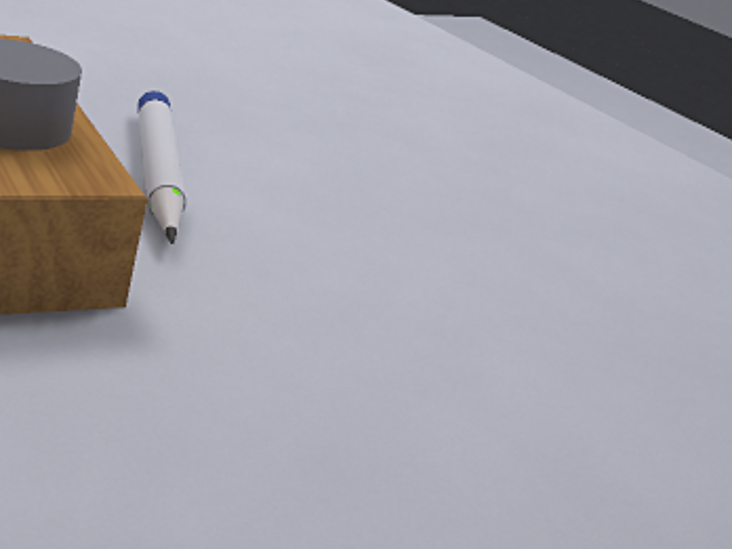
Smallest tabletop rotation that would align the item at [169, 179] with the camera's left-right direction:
77°
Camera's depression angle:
27°
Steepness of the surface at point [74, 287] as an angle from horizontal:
90°
